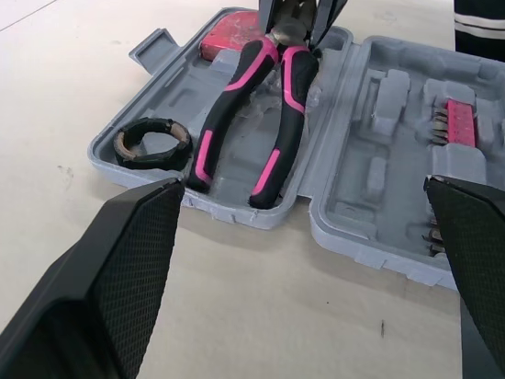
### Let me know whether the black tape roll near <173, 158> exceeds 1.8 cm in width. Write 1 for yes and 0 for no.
1

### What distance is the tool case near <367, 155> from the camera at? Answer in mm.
Approx. 221 mm

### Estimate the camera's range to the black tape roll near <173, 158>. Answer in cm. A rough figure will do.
Approx. 20 cm

